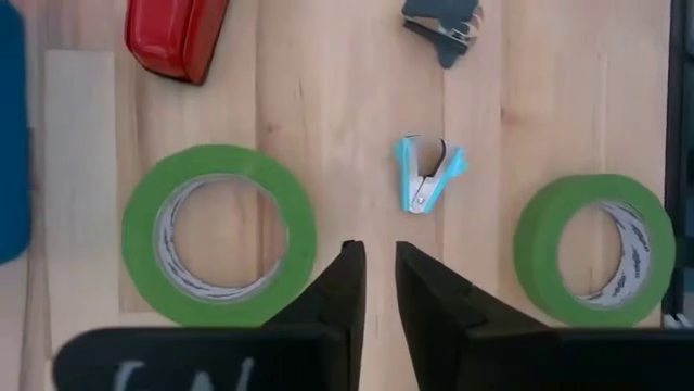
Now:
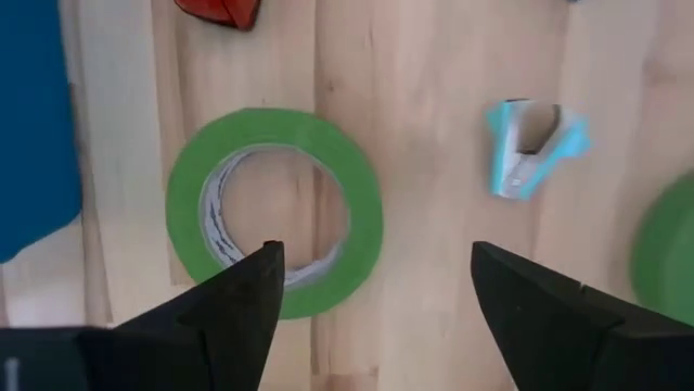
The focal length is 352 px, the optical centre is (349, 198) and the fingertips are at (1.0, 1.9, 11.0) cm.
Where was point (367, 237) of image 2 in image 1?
[303, 252]
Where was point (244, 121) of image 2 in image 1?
[195, 155]
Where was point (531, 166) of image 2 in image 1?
[430, 186]
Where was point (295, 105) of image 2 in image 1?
[239, 143]
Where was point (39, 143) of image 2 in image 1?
out of view
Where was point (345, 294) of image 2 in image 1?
[284, 305]
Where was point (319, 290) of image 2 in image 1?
[258, 303]
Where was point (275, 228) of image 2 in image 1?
[223, 250]
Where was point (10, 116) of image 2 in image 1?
out of view
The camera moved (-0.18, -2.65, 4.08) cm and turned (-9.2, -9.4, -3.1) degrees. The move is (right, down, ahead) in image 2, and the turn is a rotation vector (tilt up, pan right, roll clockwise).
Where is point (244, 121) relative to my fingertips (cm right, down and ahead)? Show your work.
Same point in image 1: (195, 155)
Lens distortion: small
Corrected for the turn = (195, 155) rotated by (9.2, 9.4, 3.1) degrees = (260, 93)
Shift in y = 93 − 121 = -28 px
Pixels from centre = 93 − 198 = -105 px
Depth = (focal length × move down − pixels from centre × move ahead) ÷ shift = (352 × (-2.65) − (-105) × 4.08) ÷ (-28) = (-932.8 − (-428.4)) ÷ (-28) = -504.4 ÷ (-28) = 18.0 cm
Right of the camera = (x − centre x) × depth ÷ focal length = (244 − 349) × 18.0 ÷ 352 = -5.4 cm
Down from the camera = (y − centre y) × depth ÷ focal length = (121 − 198) × 18.0 ÷ 352 = -3.9 cm
Offset = (right, down, depth) − fingertips = (-5.4, -3.9, 18.0) − (1.0, 1.9, 11.0) = (-6.4, -5.8, 7.0) cm
If I closed now, would that point be between the fingertips? no
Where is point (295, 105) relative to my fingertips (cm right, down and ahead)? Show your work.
Same point in image 1: (239, 143)
Lens distortion: small
Corrected for the turn = (239, 143) rotated by (9.2, 9.4, 3.1) degrees = (301, 82)
Shift in y = 82 − 105 = -23 px
Pixels from centre = 82 − 198 = -116 px
Depth = (focal length × move down − pixels from centre × move ahead) ÷ shift = (352 × (-2.65) − (-116) × 4.08) ÷ (-23) = (-932.8 − (-473.28)) ÷ (-23) = -459.52 ÷ (-23) = 20.0 cm
Right of the camera = (x − centre x) × depth ÷ focal length = (295 − 349) × 20.0 ÷ 352 = -3.1 cm
Down from the camera = (y − centre y) × depth ÷ focal length = (105 − 198) × 20.0 ÷ 352 = -5.3 cm
Offset = (right, down, depth) − fingertips = (-3.1, -5.3, 20.0) − (1.0, 1.9, 11.0) = (-4.1, -7.2, 9.0) cm
If I closed now, would that point be between the fingertips? no
